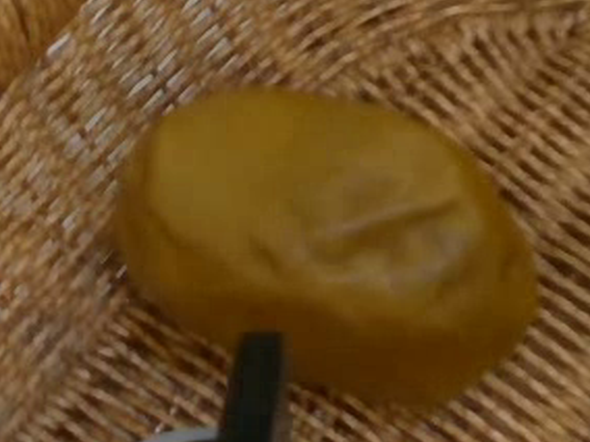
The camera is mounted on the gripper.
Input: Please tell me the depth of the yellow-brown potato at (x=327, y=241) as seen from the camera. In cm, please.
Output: around 24.6 cm
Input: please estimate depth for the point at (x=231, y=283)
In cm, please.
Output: around 25.0 cm
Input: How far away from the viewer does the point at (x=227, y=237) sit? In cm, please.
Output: around 24.9 cm
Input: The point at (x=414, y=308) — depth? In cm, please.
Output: around 24.5 cm
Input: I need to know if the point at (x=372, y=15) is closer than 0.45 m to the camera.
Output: yes
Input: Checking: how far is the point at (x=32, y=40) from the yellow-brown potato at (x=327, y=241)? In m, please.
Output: around 0.081 m
